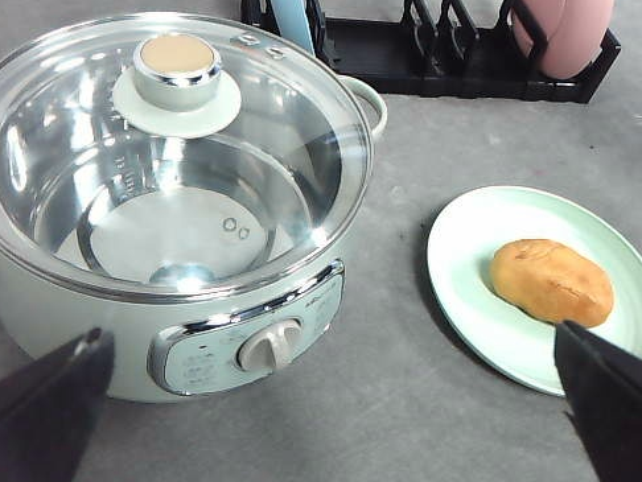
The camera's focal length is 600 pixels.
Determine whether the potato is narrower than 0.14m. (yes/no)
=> Yes
